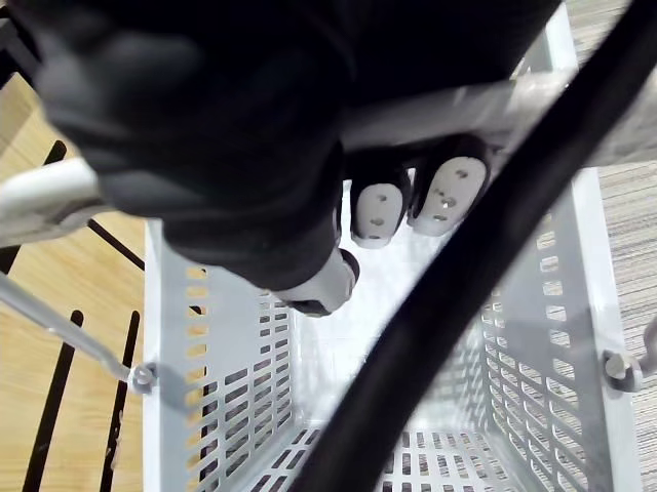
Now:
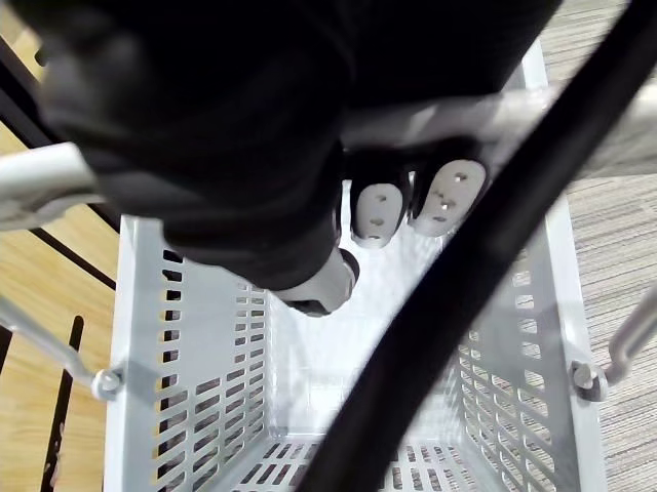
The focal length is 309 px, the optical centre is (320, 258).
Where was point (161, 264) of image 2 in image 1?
hidden
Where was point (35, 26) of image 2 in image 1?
on the gripper
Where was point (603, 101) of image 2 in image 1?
on the gripper
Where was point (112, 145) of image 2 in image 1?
on the gripper
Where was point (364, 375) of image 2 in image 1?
on the gripper
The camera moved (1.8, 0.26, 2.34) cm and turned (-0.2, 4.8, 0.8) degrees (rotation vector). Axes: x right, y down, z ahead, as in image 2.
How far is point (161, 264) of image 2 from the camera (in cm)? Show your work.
Same point in image 1: hidden, so can't triangulate
Estimated depth ~ 21.7 cm
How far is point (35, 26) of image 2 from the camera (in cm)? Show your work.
Same point in image 1: it moves with the camera, so can't triangulate
Estimated depth ~ 4.1 cm
